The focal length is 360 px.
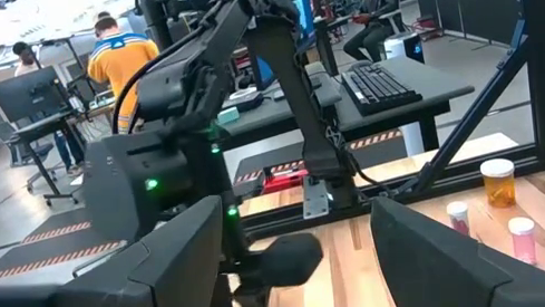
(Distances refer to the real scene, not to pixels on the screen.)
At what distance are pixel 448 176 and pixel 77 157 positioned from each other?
14.620 feet

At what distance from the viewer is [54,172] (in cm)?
449.1

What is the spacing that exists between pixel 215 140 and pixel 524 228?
1.300ft

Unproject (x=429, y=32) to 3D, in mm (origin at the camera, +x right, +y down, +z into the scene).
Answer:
(2211, -1698, 5081)

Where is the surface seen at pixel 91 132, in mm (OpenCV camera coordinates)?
(-2158, -254, 4246)

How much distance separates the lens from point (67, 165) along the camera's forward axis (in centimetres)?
430.9

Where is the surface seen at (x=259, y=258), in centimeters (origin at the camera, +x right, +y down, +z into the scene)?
(-1.2, 8.9, 31.0)

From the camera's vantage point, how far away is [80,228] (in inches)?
128.88

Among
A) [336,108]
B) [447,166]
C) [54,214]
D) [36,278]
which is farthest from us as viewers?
[54,214]

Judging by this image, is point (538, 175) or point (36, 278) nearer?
point (538, 175)

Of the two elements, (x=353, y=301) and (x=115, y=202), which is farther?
(x=353, y=301)

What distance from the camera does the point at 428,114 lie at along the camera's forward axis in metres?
0.921

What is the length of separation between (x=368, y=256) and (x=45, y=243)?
11.437 ft

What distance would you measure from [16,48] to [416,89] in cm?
516.6

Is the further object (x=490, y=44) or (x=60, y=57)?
(x=60, y=57)

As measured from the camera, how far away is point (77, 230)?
323.5 centimetres

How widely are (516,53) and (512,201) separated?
229mm

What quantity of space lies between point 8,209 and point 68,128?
1.591 metres

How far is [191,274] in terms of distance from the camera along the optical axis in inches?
3.00

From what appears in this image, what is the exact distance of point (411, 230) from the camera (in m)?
0.082

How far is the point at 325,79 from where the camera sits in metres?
1.115

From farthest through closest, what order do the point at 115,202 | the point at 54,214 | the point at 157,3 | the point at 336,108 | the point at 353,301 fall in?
1. the point at 54,214
2. the point at 336,108
3. the point at 157,3
4. the point at 353,301
5. the point at 115,202

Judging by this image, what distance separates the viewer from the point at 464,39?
446.9 centimetres
